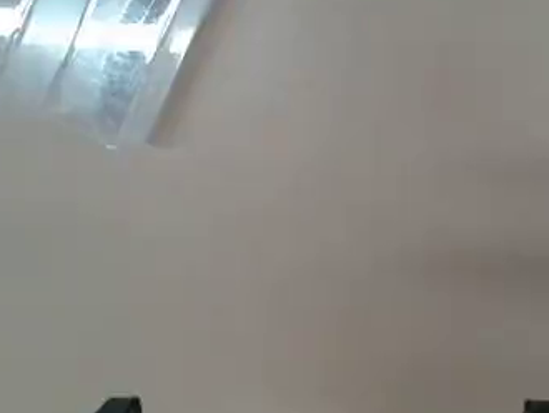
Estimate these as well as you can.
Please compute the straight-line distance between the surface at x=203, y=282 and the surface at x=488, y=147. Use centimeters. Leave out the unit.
29.8
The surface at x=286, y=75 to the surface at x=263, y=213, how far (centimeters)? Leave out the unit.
13.0
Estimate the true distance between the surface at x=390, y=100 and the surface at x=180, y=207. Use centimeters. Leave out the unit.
22.1
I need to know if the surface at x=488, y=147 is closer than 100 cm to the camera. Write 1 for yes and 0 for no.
1
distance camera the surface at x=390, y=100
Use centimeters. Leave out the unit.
58.5
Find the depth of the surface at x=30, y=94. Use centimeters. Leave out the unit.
63.4
